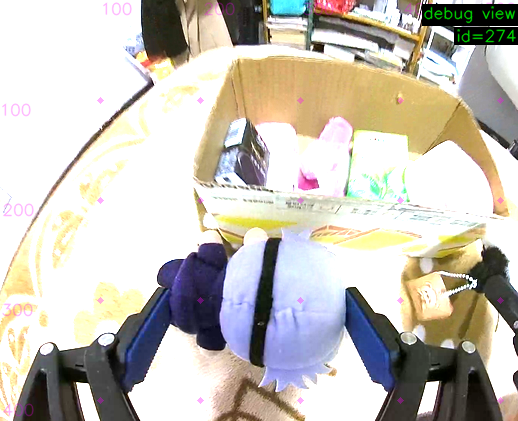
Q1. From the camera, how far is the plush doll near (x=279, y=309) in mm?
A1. 87

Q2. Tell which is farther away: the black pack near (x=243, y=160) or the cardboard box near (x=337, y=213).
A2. black pack

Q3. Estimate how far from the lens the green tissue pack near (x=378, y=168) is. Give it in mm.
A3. 178

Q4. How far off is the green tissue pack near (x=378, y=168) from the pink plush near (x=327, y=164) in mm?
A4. 44

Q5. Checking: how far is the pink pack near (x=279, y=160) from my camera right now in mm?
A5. 226

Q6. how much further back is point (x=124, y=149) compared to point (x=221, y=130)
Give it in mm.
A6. 138

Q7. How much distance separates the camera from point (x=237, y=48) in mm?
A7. 475

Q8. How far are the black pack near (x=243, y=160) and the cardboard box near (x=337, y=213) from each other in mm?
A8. 78

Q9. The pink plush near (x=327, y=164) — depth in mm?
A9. 192

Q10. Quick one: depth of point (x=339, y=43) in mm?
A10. 800

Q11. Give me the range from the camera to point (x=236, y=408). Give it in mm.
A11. 153

